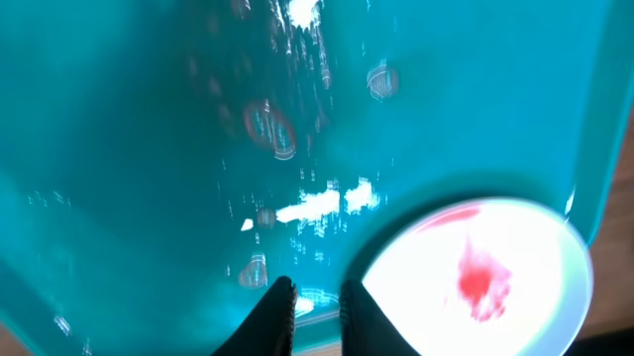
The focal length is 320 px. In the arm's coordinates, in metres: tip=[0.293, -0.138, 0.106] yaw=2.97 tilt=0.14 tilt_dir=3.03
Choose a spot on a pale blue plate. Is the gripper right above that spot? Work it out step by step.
Pale blue plate: at (466, 287)
Where the gripper would land: (291, 156)
Error right in the image ≈ 0.137 m
Error up in the image ≈ -0.116 m
Image right, in the arm's axes = (cos(yaw), sin(yaw)) = (cos(2.97), sin(2.97)) = (-0.985, 0.171)
Image up, in the arm's axes = (-sin(yaw), cos(yaw)) = (-0.171, -0.985)
Move = error right * image right + error up * image up = 0.137 * (-0.985, 0.171) + (-0.116) * (-0.171, -0.985) = (-0.115, 0.138) m
New position = tip + move = (0.293, -0.138) + (-0.115, 0.138) = (0.178, 0.000) m
Distance to move = sqrt((-0.115)^2 + 0.138^2) = 0.180 m
Lined up (within 0.02 m)? 0.180 >= 0.02, so no
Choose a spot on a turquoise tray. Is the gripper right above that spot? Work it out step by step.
Turquoise tray: at (150, 148)
Where the gripper would land: (291, 156)
Error right in the image ≈ -0.078 m
Error up in the image ≈ 0.008 m
Image right, in the arm's axes = (cos(yaw), sin(yaw)) = (cos(2.97), sin(2.97)) = (-0.985, 0.171)
Image up, in the arm's axes = (-sin(yaw), cos(yaw)) = (-0.171, -0.985)
Move = error right * image right + error up * image up = -0.078 * (-0.985, 0.171) + 0.008 * (-0.171, -0.985) = (0.075, -0.021) m
New position = tip + move = (0.293, -0.138) + (0.075, -0.021) = (0.368, -0.159) m
Distance to move = sqrt(0.075^2 + (-0.021)^2) = 0.078 m
Lined up (within 0.02 m)? 0.078 >= 0.02, so no
